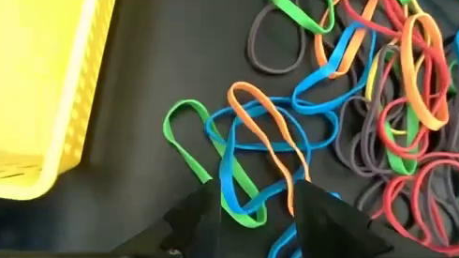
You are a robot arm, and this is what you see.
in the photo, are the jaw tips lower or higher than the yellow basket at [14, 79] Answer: The jaw tips are lower in the photo.
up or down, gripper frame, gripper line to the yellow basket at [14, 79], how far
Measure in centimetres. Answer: 3.1 cm up relative to the gripper axis.
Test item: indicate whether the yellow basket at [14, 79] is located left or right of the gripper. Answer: Hmm, left.
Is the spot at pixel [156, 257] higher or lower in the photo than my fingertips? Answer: The spot at pixel [156, 257] is lower in the photo.
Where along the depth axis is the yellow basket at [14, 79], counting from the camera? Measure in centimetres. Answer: 15.5 cm.
